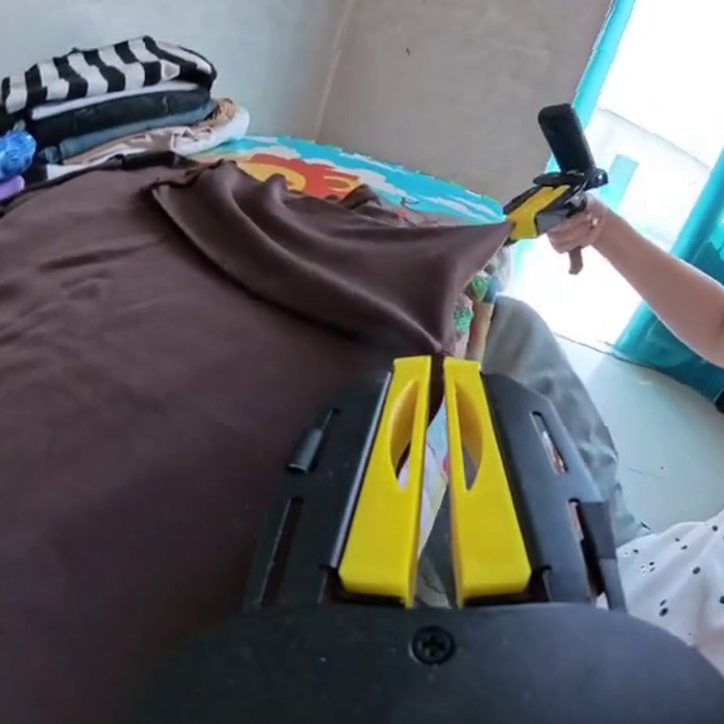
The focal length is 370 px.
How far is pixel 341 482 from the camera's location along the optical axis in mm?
81

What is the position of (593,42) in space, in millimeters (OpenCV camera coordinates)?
(862, -1328, 944)

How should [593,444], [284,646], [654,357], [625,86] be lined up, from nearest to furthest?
[284,646] → [593,444] → [625,86] → [654,357]

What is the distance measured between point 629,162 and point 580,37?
2.087 feet

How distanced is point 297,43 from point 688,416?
8.471 feet

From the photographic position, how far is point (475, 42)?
116.0cm

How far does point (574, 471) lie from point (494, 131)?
5.591ft

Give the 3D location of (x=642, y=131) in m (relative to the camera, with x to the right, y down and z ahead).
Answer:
(1.228, -1.084, 1.150)

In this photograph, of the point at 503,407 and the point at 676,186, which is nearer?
the point at 503,407

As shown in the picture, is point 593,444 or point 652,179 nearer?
point 593,444

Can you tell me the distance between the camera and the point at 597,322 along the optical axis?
68.64 inches

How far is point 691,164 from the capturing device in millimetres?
1095

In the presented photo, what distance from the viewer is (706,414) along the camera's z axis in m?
1.43

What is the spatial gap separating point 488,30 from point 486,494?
182.0 centimetres

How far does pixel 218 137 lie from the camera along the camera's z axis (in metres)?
0.75

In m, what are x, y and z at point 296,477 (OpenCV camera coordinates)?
(-0.016, 0.026, 0.084)

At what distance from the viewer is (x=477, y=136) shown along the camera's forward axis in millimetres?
1381

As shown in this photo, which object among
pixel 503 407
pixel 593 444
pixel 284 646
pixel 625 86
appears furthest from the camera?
pixel 625 86

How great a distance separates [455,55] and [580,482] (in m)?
1.80

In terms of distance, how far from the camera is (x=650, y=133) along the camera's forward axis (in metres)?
1.14

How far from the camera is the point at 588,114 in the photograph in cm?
113.6

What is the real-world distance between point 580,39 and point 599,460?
1.66 m

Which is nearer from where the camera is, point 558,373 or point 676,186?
point 558,373
